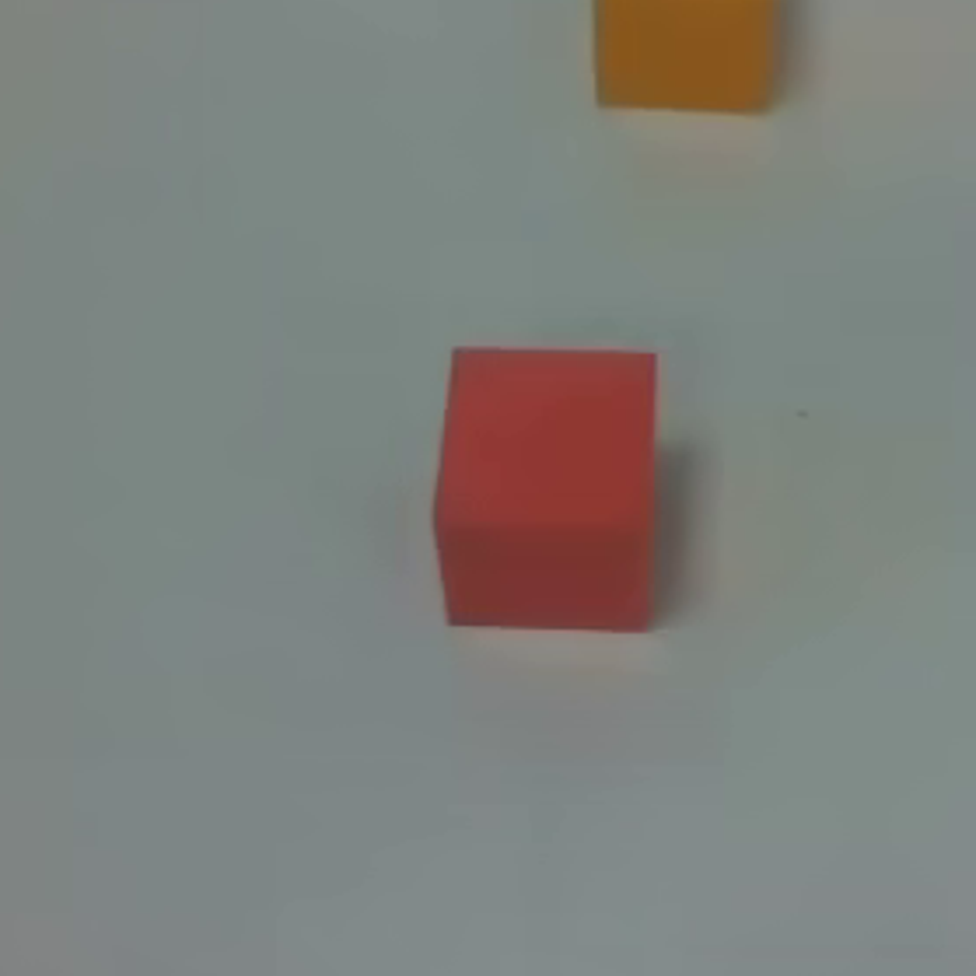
- For a two-finger grasp, how wide is the red cube? No need to be exact.
- roughly 4 centimeters
